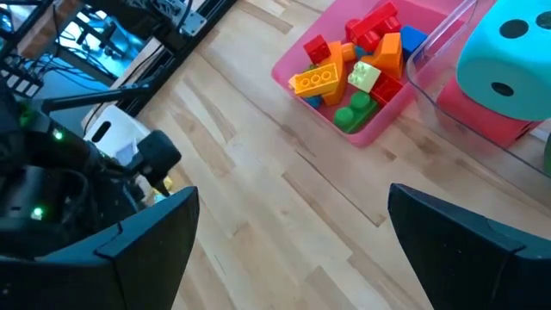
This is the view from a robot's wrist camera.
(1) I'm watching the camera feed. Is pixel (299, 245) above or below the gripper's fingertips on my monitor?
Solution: below
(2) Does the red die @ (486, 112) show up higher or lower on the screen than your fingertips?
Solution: higher
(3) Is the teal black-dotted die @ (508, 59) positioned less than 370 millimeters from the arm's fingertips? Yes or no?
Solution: yes
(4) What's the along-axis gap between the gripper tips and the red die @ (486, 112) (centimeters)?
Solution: 17.2 centimeters
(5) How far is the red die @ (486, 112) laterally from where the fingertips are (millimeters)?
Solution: right 196 millimeters
